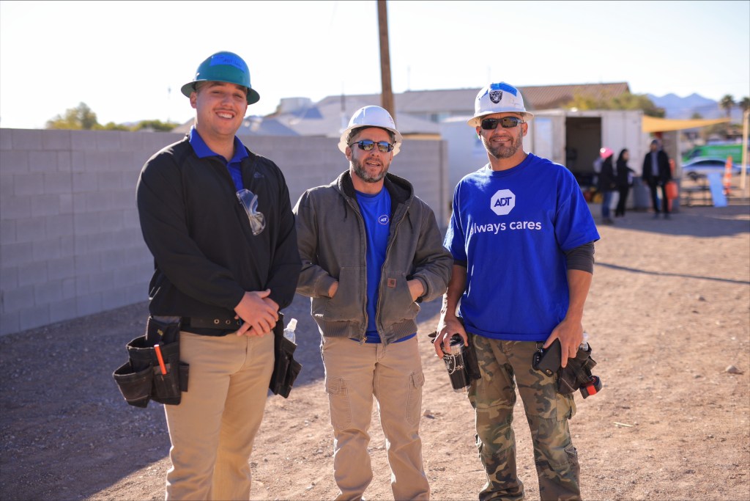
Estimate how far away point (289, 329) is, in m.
3.463
